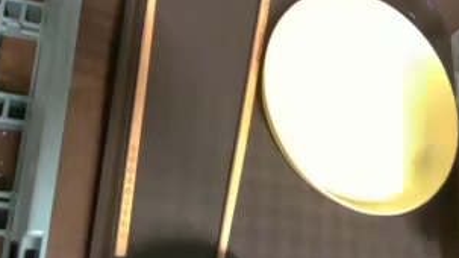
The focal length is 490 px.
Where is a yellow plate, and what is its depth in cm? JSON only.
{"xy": [358, 93], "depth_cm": 41.0}
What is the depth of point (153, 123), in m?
0.35
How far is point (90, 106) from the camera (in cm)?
33.7
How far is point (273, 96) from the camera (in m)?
0.38
